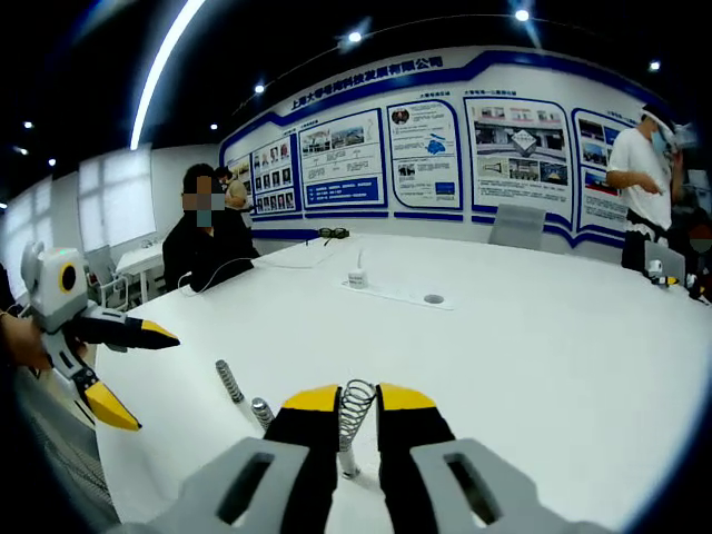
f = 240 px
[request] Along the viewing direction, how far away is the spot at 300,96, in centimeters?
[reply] approximately 231.7 centimeters
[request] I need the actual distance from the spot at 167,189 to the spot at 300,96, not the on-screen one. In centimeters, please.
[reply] approximately 308.0 centimeters
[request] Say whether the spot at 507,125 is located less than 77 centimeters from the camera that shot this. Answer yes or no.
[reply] no
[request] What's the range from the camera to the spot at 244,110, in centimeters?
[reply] approximately 295.7 centimeters
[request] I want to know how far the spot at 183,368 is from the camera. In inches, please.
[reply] approximately 10.2 inches
